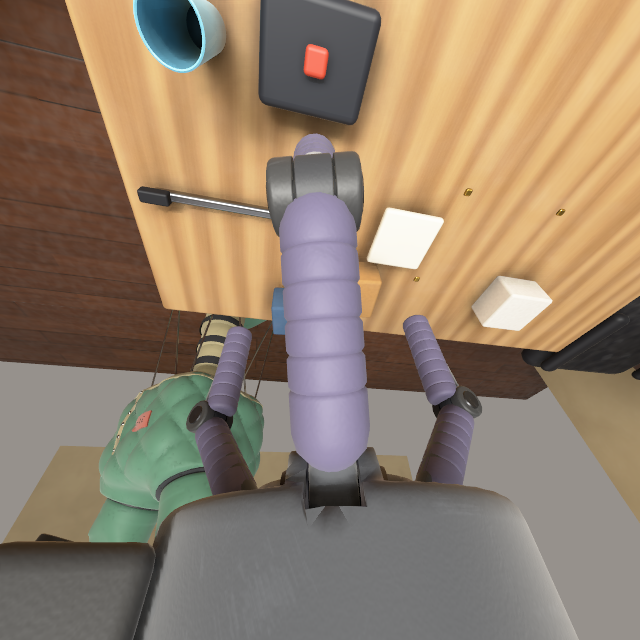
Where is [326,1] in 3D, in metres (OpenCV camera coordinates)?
(0.005, -0.251, 0.209)

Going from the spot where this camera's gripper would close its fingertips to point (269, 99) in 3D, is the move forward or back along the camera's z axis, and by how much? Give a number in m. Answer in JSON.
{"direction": "forward", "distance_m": 0.120}

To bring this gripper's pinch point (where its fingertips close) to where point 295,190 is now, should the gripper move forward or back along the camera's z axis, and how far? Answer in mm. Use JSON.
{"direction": "back", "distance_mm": 88}

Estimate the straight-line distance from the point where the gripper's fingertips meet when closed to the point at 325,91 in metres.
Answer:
0.230

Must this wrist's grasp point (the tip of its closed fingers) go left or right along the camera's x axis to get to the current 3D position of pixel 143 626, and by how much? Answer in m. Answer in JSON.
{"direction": "left", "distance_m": 0.027}

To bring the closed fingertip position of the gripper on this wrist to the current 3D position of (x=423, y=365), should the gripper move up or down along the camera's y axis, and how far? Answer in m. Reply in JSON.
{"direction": "down", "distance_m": 0.038}

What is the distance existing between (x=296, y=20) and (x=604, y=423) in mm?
2493

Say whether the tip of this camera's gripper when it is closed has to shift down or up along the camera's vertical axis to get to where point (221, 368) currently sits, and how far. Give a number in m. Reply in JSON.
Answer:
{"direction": "down", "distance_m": 0.040}

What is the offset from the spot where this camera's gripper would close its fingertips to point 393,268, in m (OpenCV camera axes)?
(0.122, -0.071, 0.314)

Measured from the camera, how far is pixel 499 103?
0.287 metres

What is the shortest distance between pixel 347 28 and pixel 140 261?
4.809 ft

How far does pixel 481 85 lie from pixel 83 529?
14.549 feet

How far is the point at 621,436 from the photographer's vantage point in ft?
5.202

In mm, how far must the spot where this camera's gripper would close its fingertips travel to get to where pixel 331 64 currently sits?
234

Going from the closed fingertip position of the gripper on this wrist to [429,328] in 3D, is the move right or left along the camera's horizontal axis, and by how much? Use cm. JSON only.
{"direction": "right", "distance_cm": 5.6}

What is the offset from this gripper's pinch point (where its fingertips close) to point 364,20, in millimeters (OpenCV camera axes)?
(34, -228, 84)

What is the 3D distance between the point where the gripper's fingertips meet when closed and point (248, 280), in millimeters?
350

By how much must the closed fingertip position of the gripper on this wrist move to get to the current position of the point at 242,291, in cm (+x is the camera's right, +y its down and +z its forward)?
(-14.0, -3.5, 34.1)

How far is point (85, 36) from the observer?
242 mm

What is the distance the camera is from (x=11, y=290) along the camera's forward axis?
145.9 cm
